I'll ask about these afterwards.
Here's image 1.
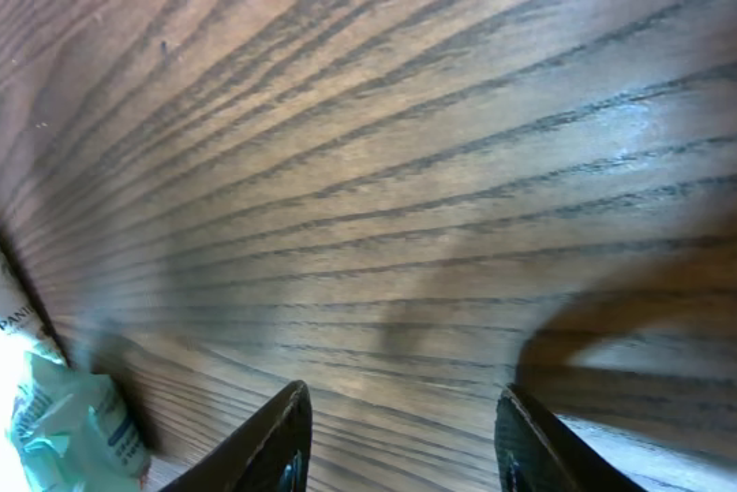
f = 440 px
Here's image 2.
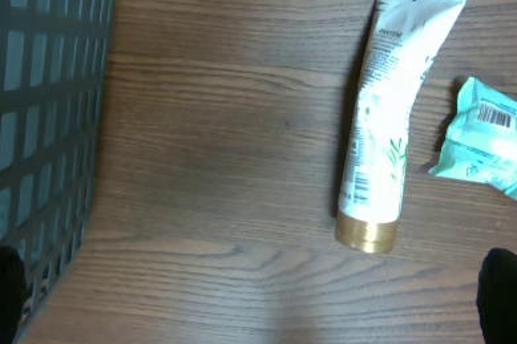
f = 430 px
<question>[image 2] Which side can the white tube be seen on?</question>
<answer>right</answer>
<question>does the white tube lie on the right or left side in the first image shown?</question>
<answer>left</answer>
